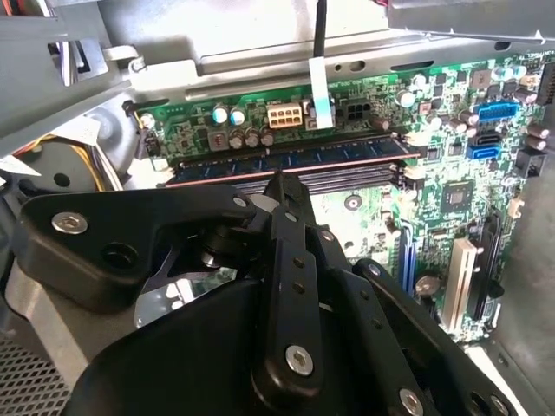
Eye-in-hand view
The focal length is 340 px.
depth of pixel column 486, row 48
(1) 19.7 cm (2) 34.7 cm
(1) 19.7 cm
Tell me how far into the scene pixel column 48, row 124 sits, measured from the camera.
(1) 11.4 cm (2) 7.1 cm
(1) 11.4 cm
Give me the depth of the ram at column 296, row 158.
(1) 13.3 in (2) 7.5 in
(2) 7.5 in
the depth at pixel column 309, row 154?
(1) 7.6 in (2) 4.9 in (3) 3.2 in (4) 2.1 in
(1) 7.6 in
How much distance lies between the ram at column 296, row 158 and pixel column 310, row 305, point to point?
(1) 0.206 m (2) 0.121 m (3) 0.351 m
(2) 0.121 m
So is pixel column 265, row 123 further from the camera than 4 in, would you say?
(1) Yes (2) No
(1) Yes
